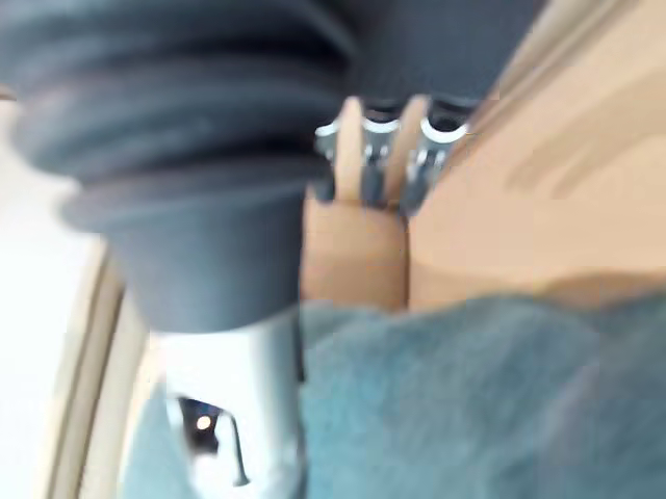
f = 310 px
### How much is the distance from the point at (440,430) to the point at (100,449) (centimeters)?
Somewhere around 46.2 cm.

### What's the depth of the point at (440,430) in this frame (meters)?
Around 0.120 m.

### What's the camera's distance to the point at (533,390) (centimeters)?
The depth is 11.6 cm.

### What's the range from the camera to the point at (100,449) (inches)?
The depth is 15.6 in.

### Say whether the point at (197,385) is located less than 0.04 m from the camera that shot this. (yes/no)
No.

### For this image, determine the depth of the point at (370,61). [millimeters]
It's roughly 61 mm from the lens.

